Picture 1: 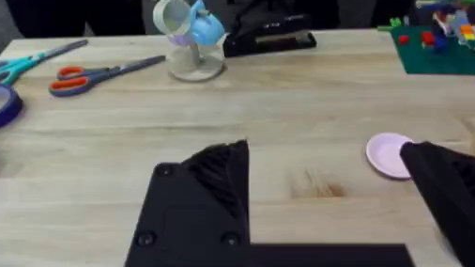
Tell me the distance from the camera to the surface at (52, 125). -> I'd estimate 21.8 inches.
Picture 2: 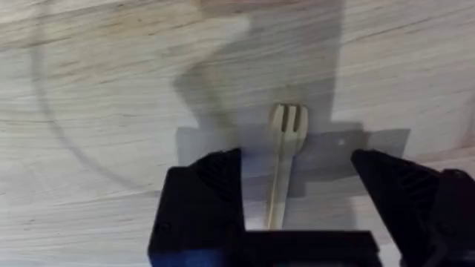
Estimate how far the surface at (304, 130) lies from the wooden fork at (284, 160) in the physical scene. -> I get 1.1 inches.
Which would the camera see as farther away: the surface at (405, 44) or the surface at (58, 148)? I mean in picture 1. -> Farther: the surface at (405, 44)
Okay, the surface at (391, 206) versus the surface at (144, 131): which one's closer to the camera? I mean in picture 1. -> The surface at (391, 206) is closer to the camera.
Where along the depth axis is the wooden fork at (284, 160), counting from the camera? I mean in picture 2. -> That's 8.1 inches.
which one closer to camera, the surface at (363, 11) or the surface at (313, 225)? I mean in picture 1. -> Pretty sure it's the surface at (313, 225).
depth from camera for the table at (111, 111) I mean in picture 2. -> About 7.4 inches.
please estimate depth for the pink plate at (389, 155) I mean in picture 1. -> Maybe 18.9 inches.
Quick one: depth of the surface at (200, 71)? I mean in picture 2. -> Close to 7.0 inches.
